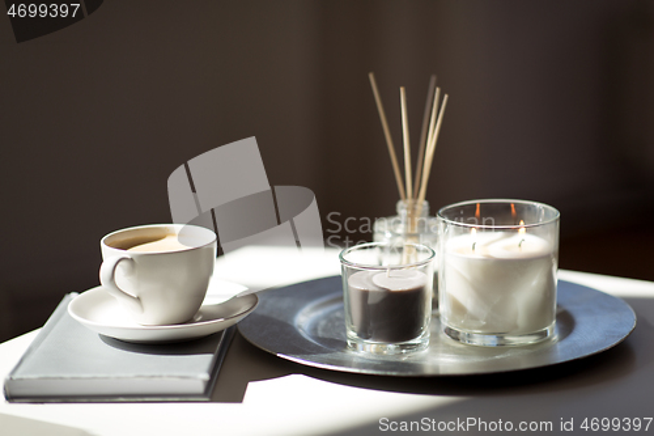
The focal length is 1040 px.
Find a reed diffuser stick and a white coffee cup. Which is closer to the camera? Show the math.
Reed diffuser stick: at (387, 136), depth: about 97.6 cm
White coffee cup: at (158, 270), depth: about 79.7 cm
Depths: 79.7 < 97.6
Closer: white coffee cup
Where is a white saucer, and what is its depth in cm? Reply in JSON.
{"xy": [132, 331], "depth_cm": 79.3}
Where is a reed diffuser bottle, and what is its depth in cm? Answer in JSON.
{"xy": [411, 189], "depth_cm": 94.0}
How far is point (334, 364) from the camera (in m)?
0.768
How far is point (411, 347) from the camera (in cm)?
81.2
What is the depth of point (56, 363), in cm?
76.8
